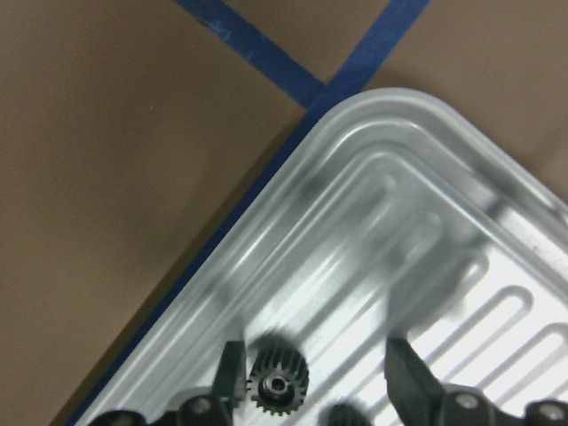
> Is the gear at (x=279, y=381) less than 0.9 centimetres away from the gripper tips or not? True or false?
False
